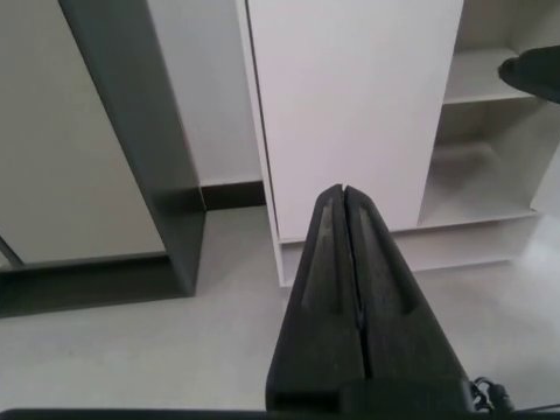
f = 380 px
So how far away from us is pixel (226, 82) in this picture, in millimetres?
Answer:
711 millimetres
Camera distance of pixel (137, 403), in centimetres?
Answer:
59.4 centimetres
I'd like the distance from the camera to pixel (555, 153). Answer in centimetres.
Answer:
55.1 centimetres
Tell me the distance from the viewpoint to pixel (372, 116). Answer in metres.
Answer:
0.488 metres
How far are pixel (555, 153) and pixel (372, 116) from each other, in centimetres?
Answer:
31.4 centimetres
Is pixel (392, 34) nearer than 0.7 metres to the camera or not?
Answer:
yes
